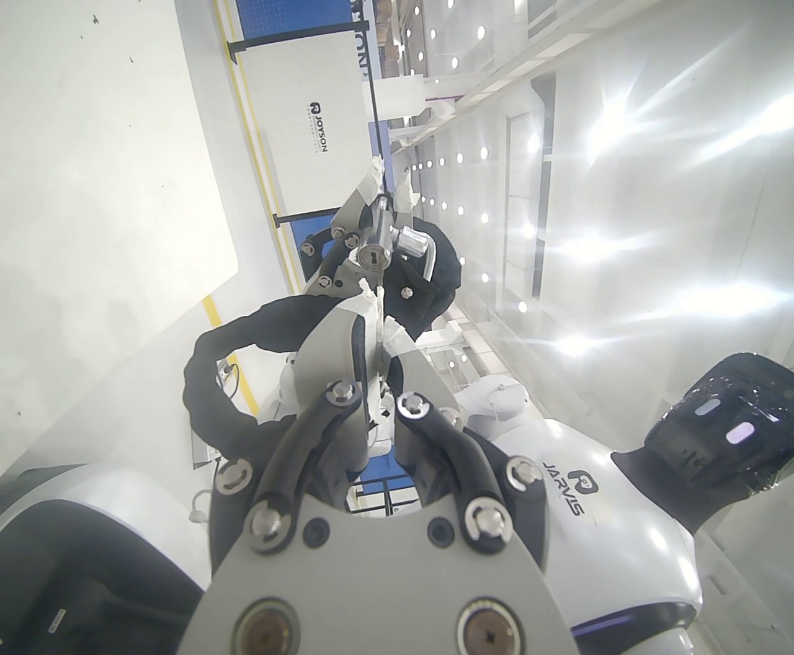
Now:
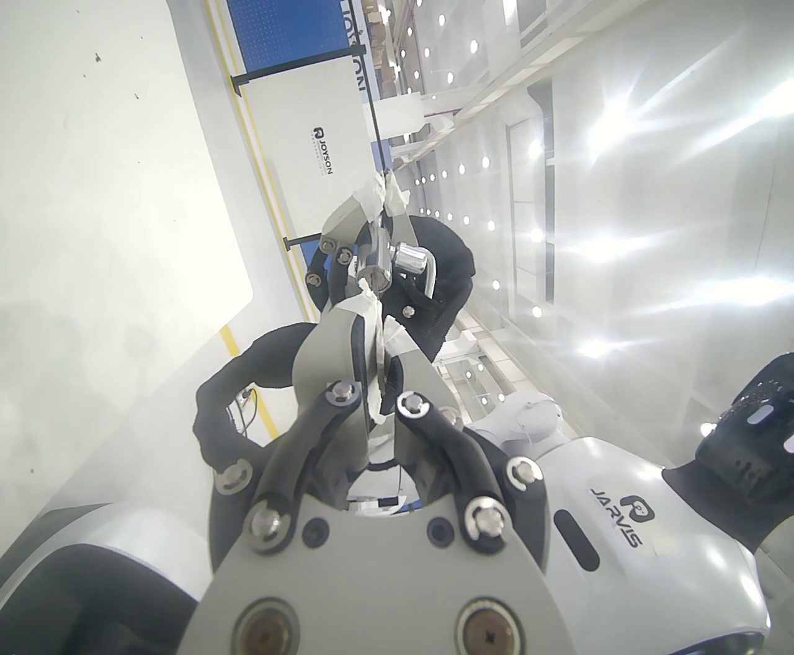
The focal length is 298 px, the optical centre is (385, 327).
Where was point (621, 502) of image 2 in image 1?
[569, 475]
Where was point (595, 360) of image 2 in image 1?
[575, 358]
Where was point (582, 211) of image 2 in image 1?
[574, 210]
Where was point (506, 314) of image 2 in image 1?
[492, 307]
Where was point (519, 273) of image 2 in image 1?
[508, 267]
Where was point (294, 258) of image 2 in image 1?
[283, 235]
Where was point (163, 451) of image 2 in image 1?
[143, 420]
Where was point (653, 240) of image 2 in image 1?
[639, 244]
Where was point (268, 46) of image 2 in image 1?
[268, 14]
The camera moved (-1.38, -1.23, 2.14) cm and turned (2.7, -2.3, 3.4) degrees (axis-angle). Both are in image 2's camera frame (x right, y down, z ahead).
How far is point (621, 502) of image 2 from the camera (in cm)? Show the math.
Same point in image 1: (569, 475)
Lens distortion: too large to triangulate
Depth ~ 32.5 cm
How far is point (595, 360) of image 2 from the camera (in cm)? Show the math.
Same point in image 1: (575, 358)
Lens distortion: small
With the camera's turn undone = (575, 358) rotated by (-2.7, 2.3, -3.4) degrees = (595, 361)
Disparity in y = 361 - 360 = 1 px, too small to triangulate
Depth ~ 428.1 cm
